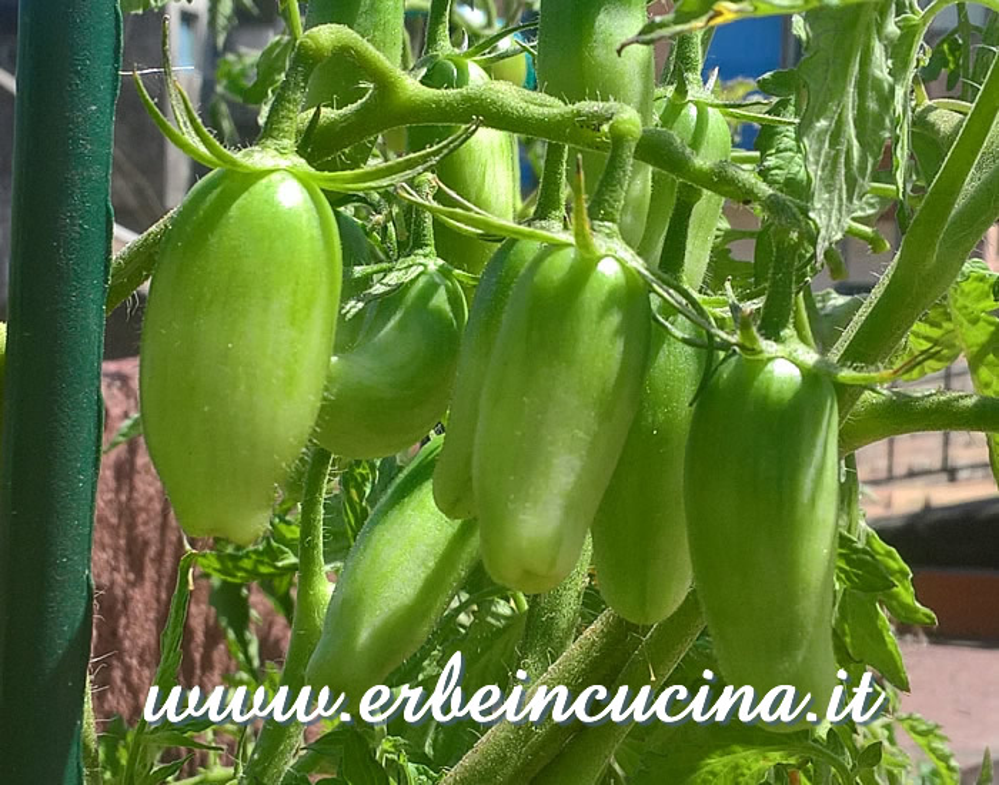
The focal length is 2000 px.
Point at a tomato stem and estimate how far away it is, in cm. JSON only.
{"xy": [615, 171], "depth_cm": 40.6}
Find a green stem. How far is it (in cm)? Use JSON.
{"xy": [518, 120], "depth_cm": 42.1}
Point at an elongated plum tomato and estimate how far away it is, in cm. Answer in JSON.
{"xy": [237, 344], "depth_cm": 38.3}
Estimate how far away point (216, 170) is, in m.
0.401
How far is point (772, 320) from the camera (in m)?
0.420
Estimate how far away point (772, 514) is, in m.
0.395
